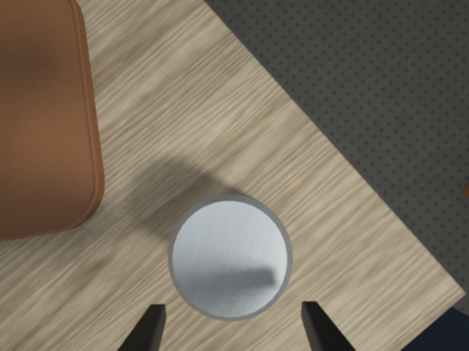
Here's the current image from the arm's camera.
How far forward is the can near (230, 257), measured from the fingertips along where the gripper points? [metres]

0.033 metres

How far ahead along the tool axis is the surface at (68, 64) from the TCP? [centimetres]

20.2 centimetres

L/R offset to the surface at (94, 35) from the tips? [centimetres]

13.6 centimetres to the left

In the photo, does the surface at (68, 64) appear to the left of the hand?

Yes

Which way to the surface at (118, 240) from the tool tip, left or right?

Left

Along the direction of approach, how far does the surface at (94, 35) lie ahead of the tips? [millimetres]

213 millimetres

